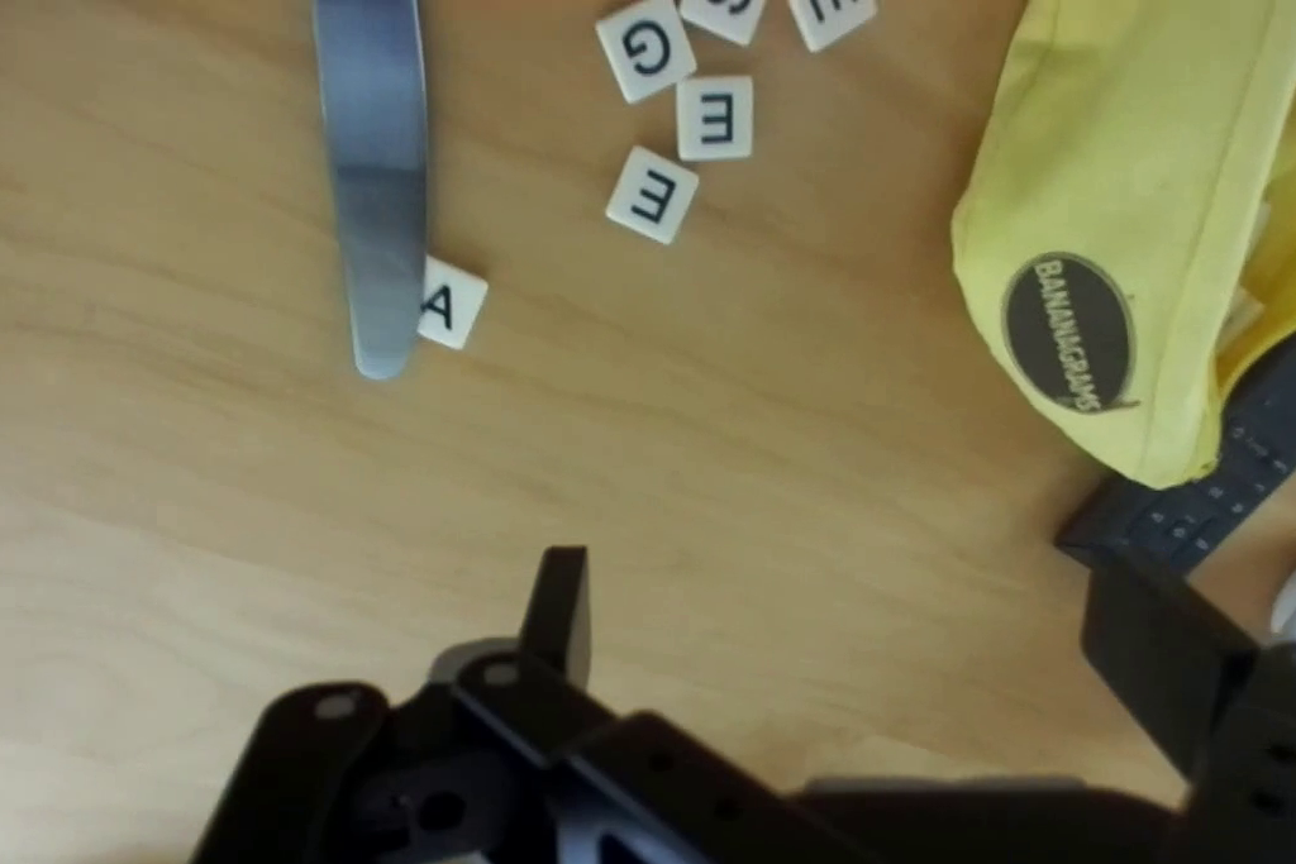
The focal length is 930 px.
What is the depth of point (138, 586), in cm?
25.1
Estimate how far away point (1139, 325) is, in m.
0.237
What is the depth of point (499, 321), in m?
0.240
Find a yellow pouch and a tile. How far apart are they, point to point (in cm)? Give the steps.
Yellow pouch: pixel (1172, 122), depth ≈ 21.2 cm
Tile: pixel (654, 191), depth ≈ 23.2 cm
Difference in the image plane ≈ 11.9 cm
Depth difference = 23.2 - 21.2 = 2.0 cm
Distance = sqrt(difference in the image plane^2 + depth difference^2) = sqrt(11.9^2 + 2.0^2) = 12.1 cm
